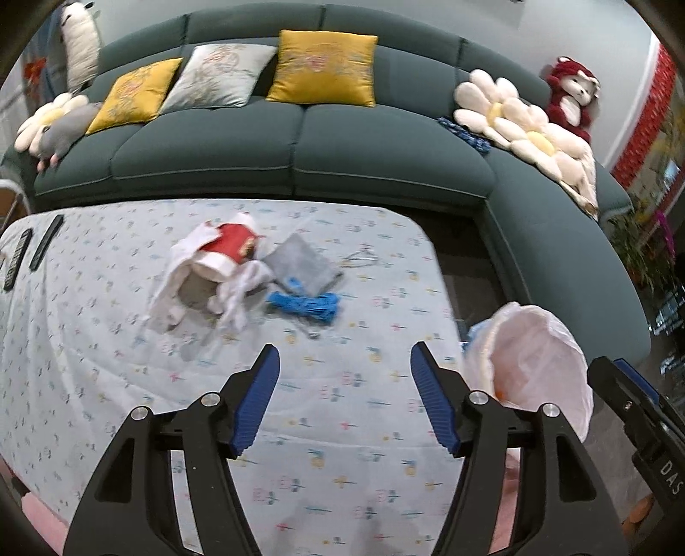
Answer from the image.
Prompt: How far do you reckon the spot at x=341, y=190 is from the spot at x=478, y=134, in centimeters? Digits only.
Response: 78.1

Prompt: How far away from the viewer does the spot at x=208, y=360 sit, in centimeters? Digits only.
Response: 25.8

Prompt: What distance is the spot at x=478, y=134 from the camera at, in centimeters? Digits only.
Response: 99.1

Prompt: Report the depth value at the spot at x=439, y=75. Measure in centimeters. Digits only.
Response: 95.6

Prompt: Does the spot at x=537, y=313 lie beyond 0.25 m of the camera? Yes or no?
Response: yes

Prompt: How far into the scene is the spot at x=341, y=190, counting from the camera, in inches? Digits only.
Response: 31.6

